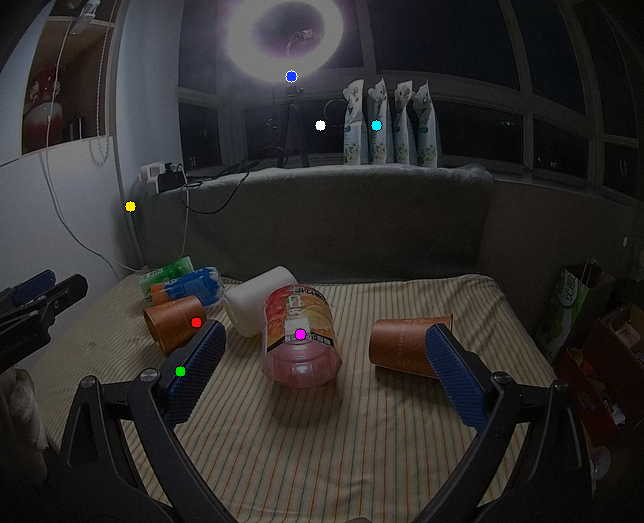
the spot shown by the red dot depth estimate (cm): 31
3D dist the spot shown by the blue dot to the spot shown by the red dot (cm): 52
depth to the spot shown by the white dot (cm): 113
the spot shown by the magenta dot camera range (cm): 22
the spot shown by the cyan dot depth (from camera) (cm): 54
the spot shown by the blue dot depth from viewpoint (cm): 45
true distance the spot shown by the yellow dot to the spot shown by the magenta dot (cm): 65
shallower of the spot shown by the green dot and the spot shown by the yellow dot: spot shown by the green dot
